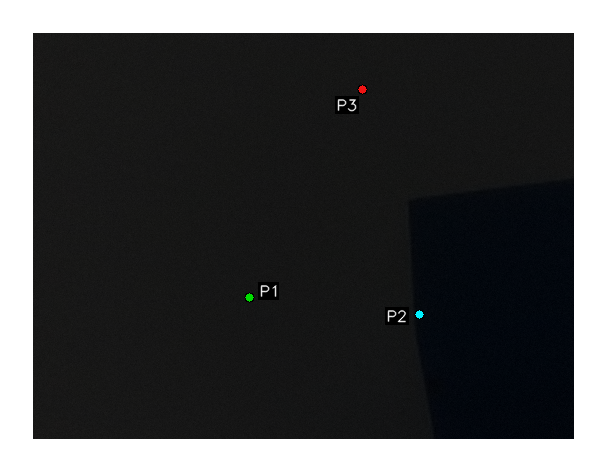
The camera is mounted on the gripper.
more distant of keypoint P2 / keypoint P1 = keypoint P1
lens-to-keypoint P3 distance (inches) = 16
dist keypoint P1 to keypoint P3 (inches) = 4
